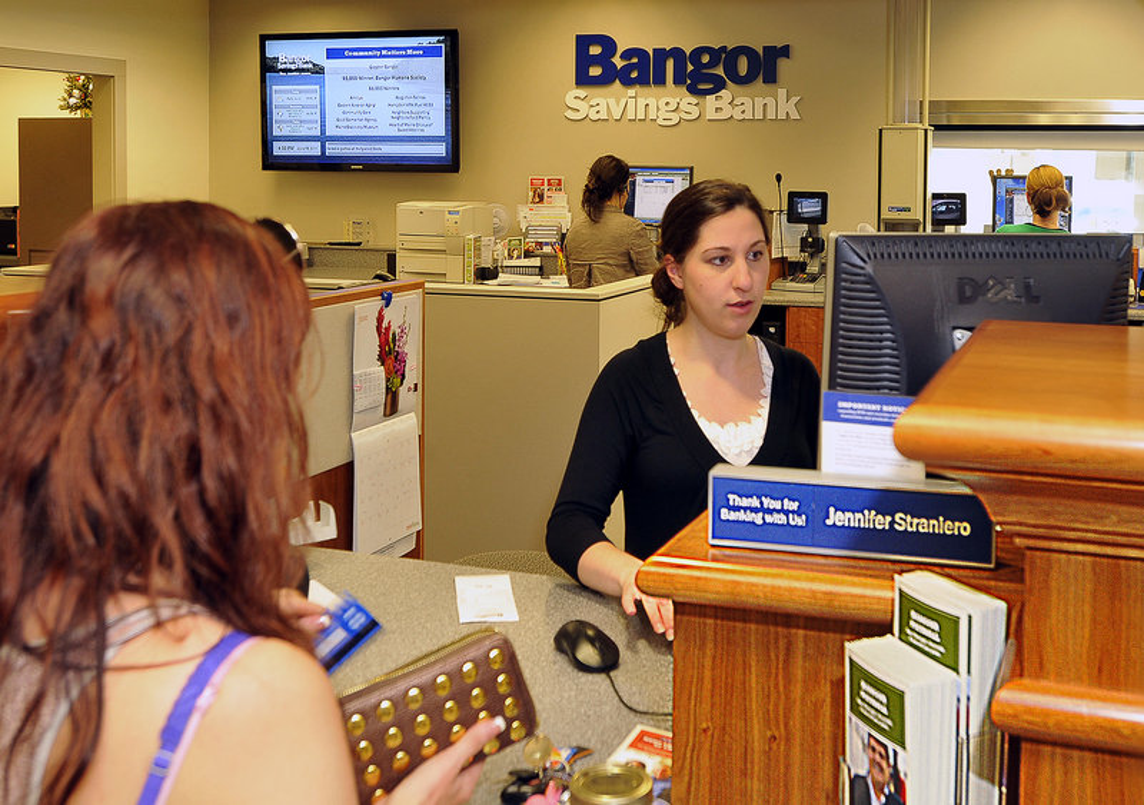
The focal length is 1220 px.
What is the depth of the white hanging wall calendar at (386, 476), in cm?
260.7
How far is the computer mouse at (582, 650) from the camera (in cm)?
168.3
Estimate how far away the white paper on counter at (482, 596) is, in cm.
192.6
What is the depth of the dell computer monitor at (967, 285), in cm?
137.3
